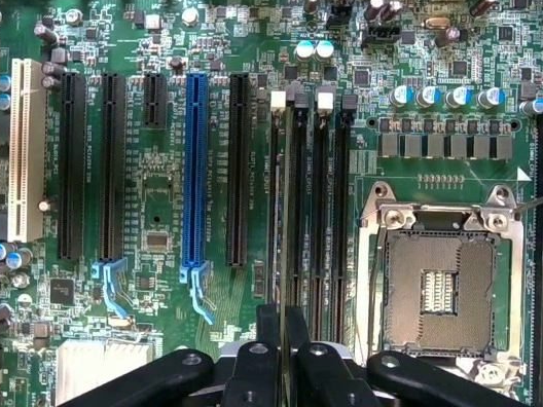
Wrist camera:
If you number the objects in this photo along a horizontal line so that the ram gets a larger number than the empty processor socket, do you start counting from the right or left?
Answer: right
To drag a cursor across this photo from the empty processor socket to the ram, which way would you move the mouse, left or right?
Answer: left
